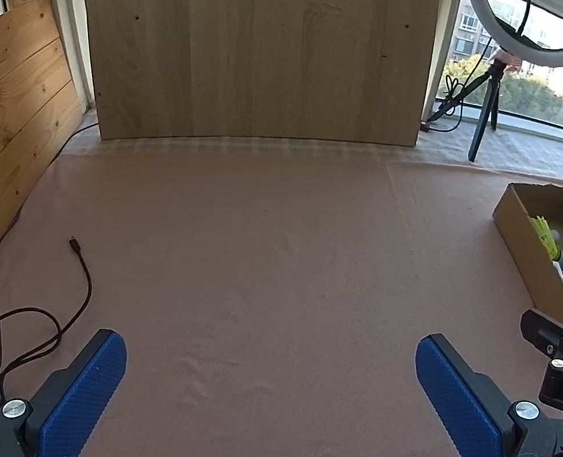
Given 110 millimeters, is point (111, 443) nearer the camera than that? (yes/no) No
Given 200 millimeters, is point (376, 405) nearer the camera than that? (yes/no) No
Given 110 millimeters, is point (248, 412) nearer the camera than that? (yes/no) No
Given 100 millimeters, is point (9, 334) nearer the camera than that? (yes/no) No
